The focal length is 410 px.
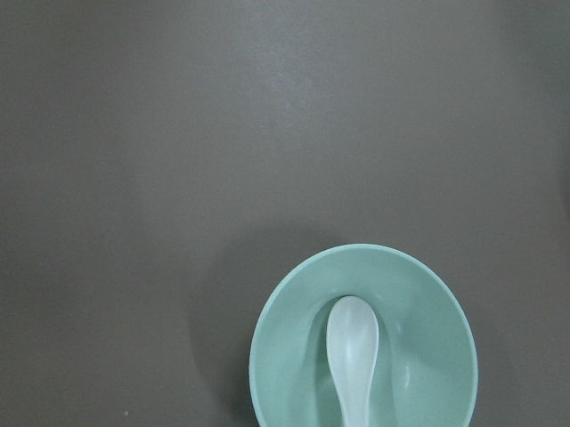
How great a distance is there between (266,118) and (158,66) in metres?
0.09

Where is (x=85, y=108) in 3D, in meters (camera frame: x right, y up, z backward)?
(-0.137, 0.074, -0.283)

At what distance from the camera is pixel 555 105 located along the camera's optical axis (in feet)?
1.23

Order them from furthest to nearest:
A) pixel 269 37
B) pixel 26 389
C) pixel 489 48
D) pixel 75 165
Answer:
pixel 489 48
pixel 269 37
pixel 75 165
pixel 26 389

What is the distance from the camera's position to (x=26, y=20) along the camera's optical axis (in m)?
0.29

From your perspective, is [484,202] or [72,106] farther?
[484,202]

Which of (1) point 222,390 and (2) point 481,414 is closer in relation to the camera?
(1) point 222,390

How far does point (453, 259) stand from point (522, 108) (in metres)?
0.16

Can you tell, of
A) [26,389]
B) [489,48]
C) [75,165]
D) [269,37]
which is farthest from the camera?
[489,48]

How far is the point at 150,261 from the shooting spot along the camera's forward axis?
269 millimetres

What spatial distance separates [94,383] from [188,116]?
0.18 m

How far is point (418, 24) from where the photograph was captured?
36.3cm

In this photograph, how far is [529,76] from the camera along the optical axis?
14.85 inches

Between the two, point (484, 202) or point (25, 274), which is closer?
point (25, 274)

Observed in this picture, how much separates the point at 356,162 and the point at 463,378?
16.4 centimetres

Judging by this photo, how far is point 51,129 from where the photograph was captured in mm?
275

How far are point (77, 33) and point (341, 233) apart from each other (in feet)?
0.78

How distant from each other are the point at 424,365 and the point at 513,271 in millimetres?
119

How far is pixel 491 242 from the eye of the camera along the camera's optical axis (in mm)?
327

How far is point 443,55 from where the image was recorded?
361mm

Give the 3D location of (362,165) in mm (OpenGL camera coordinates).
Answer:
(59, 39, -318)

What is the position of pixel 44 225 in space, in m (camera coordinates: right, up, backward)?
(-0.152, -0.006, -0.260)

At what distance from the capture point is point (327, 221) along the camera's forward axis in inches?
11.85
